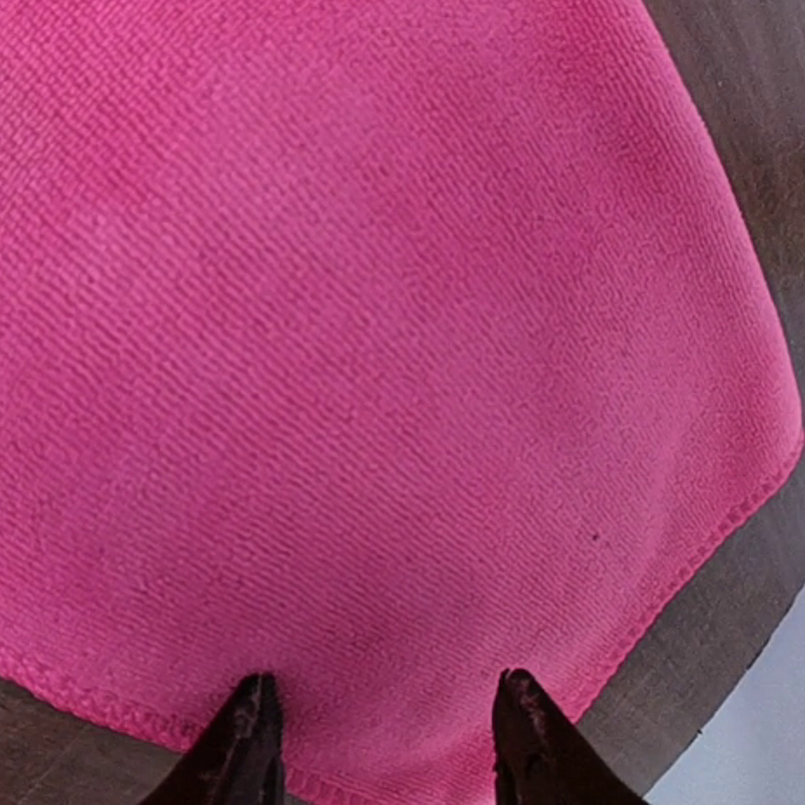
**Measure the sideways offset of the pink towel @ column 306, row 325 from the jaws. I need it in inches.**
0.4 inches to the left

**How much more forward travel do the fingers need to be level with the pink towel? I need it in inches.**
0.4 inches

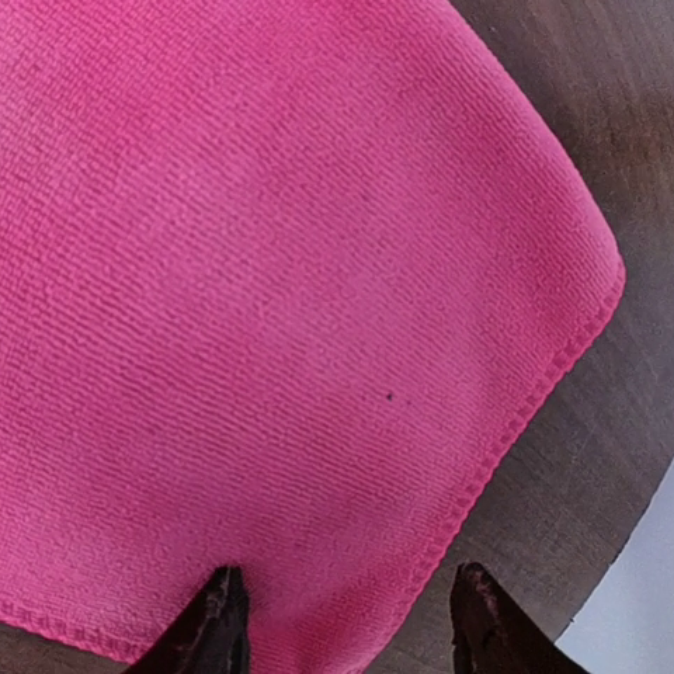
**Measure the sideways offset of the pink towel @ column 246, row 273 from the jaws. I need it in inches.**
0.7 inches to the left

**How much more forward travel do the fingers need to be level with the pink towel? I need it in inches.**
0.4 inches

